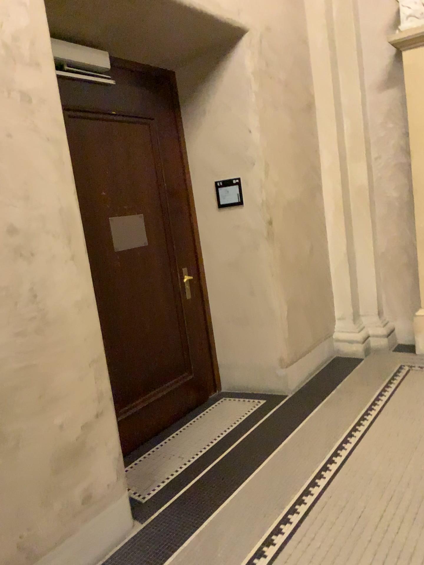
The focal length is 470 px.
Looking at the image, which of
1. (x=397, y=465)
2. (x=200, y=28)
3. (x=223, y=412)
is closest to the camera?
(x=397, y=465)

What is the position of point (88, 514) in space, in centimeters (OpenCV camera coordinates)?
(-55, 104, 209)

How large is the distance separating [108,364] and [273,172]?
1870mm

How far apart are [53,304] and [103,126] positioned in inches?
57.9

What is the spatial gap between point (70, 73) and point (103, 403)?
6.17ft

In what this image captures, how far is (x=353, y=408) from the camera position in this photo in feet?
10.7

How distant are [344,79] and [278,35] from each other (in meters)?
0.80

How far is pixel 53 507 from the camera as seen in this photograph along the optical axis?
194 centimetres

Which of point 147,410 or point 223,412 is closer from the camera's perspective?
point 147,410

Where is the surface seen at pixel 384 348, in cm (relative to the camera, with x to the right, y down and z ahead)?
(160, 63, 438)

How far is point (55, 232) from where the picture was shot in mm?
1977

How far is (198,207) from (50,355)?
200cm

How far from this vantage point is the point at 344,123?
4172 millimetres

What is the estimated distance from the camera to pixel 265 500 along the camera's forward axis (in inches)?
93.3

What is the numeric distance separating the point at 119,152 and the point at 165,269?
0.88 meters

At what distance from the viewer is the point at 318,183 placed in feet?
13.8

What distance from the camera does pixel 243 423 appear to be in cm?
324

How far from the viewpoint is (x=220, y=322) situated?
3.78 m

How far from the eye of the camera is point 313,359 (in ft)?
13.4

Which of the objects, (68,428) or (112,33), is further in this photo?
(112,33)

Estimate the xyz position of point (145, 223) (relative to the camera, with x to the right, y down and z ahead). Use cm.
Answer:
(-46, -40, 324)

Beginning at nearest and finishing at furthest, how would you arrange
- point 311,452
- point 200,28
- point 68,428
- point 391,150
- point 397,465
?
point 68,428 → point 397,465 → point 311,452 → point 200,28 → point 391,150

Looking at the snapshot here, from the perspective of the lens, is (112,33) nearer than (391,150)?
Yes
